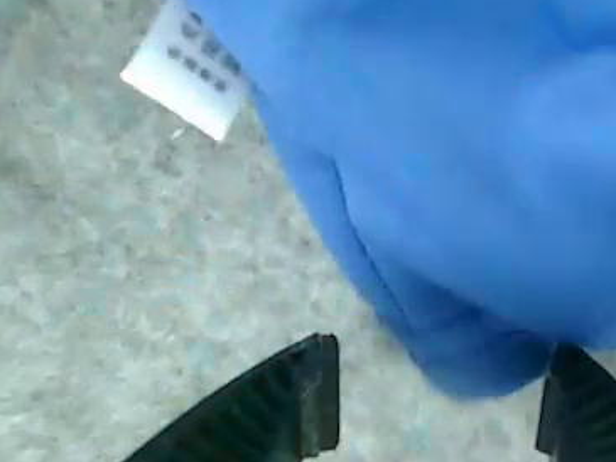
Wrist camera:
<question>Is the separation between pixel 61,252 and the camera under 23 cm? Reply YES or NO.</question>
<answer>YES</answer>
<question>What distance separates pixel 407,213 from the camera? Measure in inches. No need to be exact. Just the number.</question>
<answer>4</answer>
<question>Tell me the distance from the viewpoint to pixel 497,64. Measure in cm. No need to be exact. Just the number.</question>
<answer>10</answer>
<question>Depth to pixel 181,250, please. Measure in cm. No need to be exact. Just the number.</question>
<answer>13</answer>
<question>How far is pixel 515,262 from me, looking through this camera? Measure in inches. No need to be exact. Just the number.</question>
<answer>4</answer>
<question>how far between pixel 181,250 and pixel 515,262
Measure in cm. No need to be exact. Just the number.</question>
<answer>6</answer>
